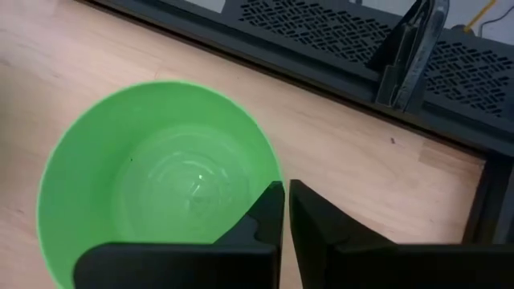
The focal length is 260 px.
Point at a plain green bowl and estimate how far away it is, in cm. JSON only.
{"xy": [163, 168], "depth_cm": 15.6}
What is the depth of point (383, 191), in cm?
16.2
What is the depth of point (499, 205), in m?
0.14
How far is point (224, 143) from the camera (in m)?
0.15
